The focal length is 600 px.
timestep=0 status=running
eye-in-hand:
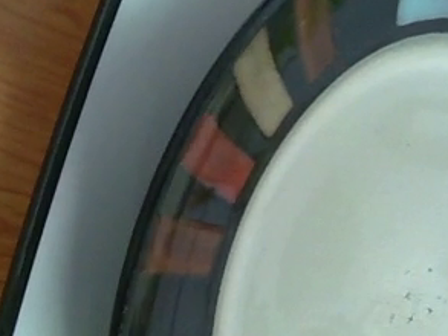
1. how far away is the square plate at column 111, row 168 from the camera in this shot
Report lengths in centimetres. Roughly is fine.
roughly 13 centimetres
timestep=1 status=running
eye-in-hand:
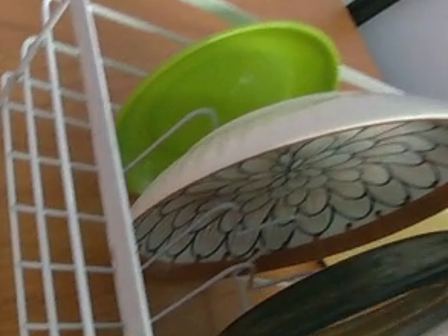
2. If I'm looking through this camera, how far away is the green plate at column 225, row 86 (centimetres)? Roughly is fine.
roughly 33 centimetres
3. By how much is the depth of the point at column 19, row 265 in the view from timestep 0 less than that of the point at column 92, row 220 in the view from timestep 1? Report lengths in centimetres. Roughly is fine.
23 centimetres
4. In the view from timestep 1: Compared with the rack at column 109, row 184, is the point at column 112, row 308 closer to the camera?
no
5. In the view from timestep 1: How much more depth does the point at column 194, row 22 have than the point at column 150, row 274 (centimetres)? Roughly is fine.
roughly 18 centimetres
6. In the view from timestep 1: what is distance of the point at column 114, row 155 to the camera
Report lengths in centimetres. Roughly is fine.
roughly 21 centimetres
